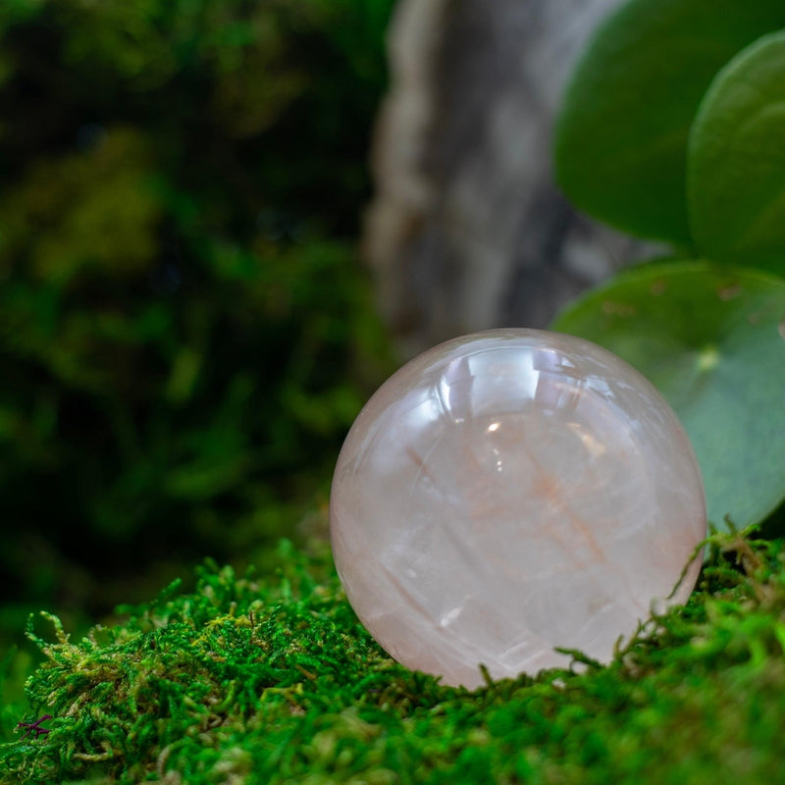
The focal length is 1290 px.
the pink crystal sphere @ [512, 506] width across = 5.0 cm
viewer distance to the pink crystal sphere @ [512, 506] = 16.9 cm
